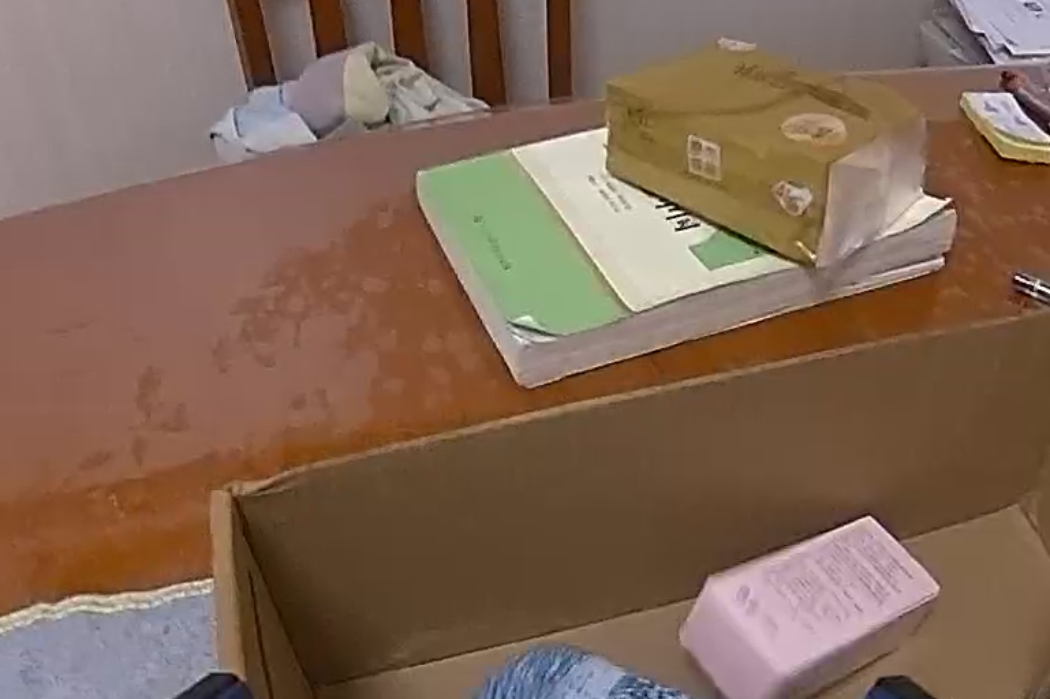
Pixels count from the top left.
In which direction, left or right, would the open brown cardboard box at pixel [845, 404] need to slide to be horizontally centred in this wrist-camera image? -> Left
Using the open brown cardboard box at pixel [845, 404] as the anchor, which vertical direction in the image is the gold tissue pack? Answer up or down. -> Up
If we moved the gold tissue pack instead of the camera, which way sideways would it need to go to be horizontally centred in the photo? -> Left
